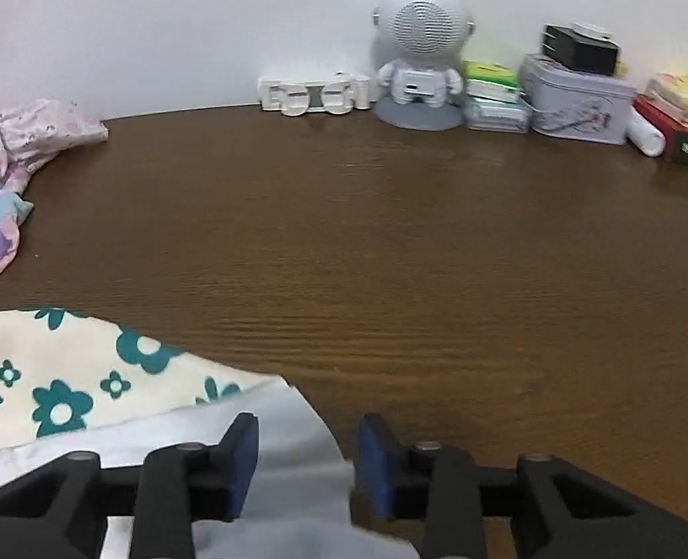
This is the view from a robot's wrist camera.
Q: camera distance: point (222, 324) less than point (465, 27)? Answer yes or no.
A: yes
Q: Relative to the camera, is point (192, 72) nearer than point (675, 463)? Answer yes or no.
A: no
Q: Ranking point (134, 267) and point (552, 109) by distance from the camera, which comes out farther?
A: point (552, 109)
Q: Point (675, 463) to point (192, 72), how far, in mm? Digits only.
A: 511
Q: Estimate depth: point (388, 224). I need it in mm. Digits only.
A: 312
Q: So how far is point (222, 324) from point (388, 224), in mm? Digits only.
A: 124
